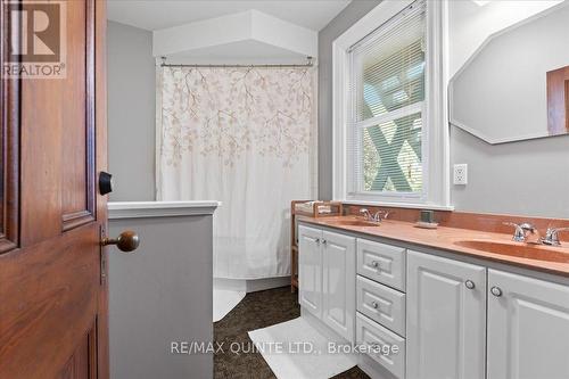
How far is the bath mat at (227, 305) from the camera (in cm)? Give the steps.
Opposite edges: (212, 295), (245, 295)
Real size ≈ 30.5 cm
Size in the image = 245 - 212 = 33 px
Focal length ≈ 280 px
Distance = focal length × real size / size in the image = 280 × 30.5 / 33 = 258.8 cm
